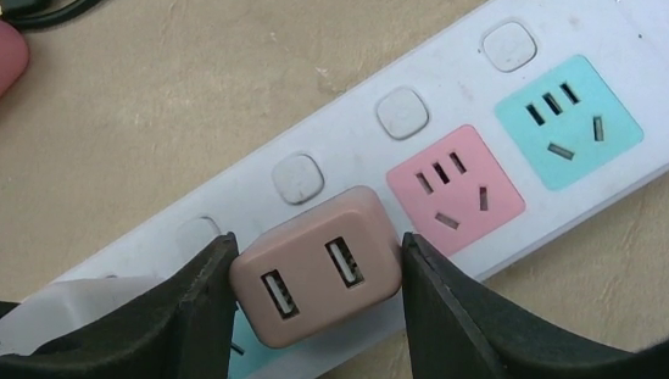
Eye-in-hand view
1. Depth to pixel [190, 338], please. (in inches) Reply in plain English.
Pixel [190, 338] sits 3.5 inches from the camera.
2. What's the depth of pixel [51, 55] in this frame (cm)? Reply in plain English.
Measured from the camera, pixel [51, 55] is 24.2 centimeters away.
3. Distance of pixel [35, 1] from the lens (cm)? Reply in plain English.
From where the picture was taken, pixel [35, 1] is about 23.6 centimeters away.
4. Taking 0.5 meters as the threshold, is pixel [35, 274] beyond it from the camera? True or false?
False.
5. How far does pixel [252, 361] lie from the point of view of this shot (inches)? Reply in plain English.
Along the camera's viewing axis, pixel [252, 361] is 7.0 inches out.
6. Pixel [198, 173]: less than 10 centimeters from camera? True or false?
False.
